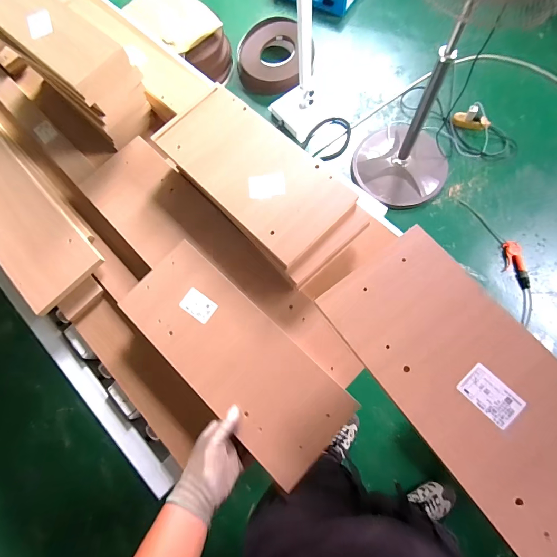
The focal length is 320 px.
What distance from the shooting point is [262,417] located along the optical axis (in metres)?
0.53

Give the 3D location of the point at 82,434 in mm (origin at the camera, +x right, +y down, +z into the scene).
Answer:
(-826, 658, 1363)

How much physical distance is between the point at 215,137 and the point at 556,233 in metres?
1.53

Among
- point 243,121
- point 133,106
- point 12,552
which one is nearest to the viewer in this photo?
point 243,121

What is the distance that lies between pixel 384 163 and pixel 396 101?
38.7 centimetres

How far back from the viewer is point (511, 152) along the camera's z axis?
146.5 cm

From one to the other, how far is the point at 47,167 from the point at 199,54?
123.2 centimetres

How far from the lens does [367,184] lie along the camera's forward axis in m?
1.47

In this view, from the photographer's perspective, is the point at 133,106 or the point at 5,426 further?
the point at 5,426

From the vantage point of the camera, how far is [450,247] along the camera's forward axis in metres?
1.45

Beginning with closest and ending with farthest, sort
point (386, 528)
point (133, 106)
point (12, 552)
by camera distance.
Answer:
point (386, 528), point (133, 106), point (12, 552)

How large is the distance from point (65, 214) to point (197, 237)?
30.7 cm

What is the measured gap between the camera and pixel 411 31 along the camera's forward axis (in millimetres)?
1752

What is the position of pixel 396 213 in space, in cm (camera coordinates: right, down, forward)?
(54.4, -29.9, 148.8)

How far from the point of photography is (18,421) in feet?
4.32

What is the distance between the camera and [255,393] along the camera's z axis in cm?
53.5

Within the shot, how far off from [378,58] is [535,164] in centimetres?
100.0

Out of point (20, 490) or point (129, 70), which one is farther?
point (20, 490)

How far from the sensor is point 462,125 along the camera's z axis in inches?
60.20

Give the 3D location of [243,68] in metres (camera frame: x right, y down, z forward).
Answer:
(-0.177, -1.074, 1.660)

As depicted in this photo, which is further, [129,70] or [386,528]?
[129,70]

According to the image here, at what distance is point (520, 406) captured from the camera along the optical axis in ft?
1.15

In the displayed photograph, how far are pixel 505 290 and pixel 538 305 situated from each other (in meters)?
0.12
